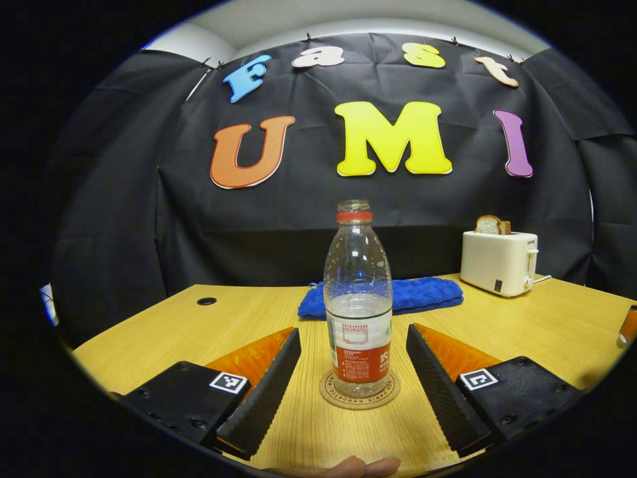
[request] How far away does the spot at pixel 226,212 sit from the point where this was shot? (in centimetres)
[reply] 61.1 cm or so.
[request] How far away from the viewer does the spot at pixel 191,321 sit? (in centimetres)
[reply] The camera is 33.4 cm from the spot at pixel 191,321.
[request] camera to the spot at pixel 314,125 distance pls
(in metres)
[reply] Its depth is about 0.578 m.
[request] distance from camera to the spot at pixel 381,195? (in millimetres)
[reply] Looks like 546 mm.
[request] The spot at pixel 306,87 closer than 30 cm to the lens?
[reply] No
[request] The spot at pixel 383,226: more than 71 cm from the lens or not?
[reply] No
